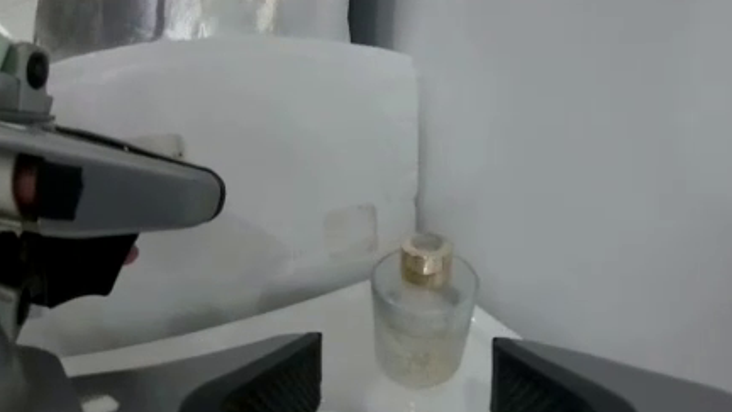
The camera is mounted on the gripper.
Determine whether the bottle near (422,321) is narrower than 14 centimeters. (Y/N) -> Y
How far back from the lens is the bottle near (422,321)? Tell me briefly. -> Approximately 13.6 centimeters.
